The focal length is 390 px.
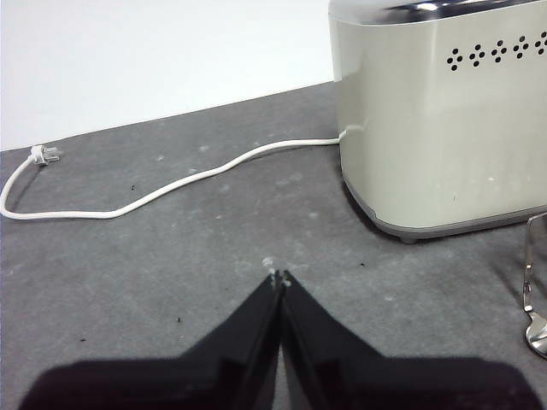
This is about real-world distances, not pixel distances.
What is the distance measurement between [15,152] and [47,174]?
186mm

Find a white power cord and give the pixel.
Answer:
[154, 192]

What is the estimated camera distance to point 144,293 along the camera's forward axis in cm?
32.0

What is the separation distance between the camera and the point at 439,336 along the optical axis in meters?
0.24

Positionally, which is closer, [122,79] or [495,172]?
[495,172]

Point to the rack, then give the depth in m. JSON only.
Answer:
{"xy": [534, 290], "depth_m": 0.259}

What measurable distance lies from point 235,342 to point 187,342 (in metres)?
0.20

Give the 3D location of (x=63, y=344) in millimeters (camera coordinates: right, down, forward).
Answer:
(-159, 102, 286)

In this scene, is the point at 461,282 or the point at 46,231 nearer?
the point at 461,282

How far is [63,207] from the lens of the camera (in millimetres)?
478

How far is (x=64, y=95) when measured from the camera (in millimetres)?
688

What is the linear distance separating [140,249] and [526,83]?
0.34 meters

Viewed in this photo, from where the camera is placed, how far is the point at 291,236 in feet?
1.16

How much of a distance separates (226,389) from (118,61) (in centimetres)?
72.8

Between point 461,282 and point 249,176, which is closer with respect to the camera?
point 461,282

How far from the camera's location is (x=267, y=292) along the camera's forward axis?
11.2 centimetres

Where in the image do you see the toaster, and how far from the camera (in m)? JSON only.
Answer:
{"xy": [436, 120], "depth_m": 0.248}

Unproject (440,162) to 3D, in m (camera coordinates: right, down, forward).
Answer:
(0.109, -0.029, 0.264)

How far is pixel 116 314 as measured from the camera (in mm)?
304

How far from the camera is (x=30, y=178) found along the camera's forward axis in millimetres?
576
